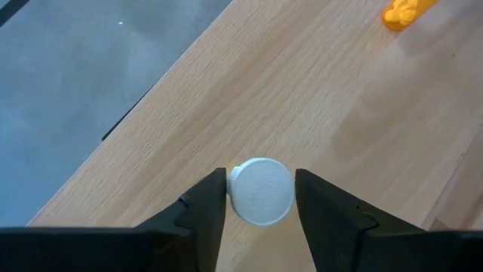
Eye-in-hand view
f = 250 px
| fingertip distance (the small white-capped bottle) (millimeters) | 16 |
